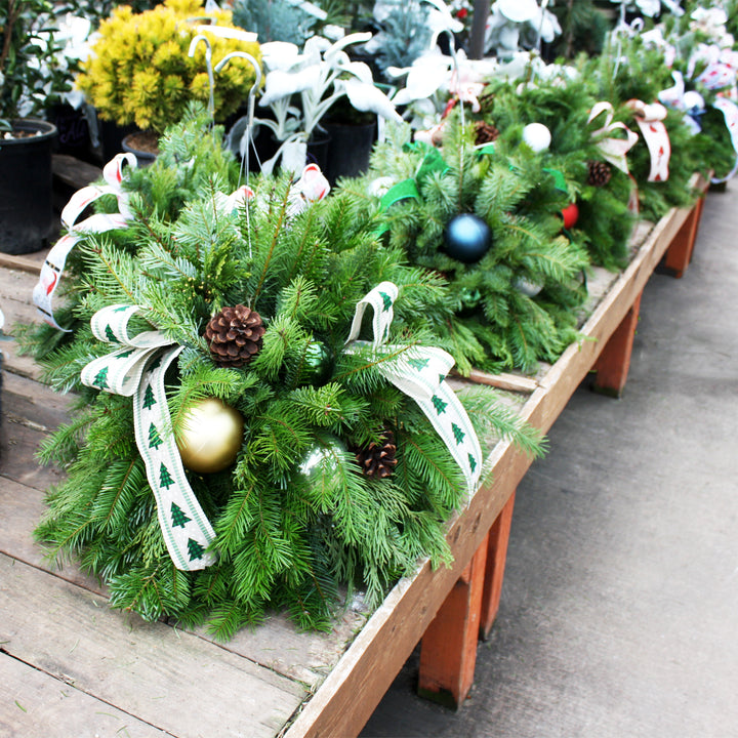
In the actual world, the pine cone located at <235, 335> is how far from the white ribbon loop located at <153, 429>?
Somewhere around 12.4 cm.
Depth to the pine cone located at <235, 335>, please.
It's 120.1 cm away.
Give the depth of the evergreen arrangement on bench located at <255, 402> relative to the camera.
120.1 cm, roughly.
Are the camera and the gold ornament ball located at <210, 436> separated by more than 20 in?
yes
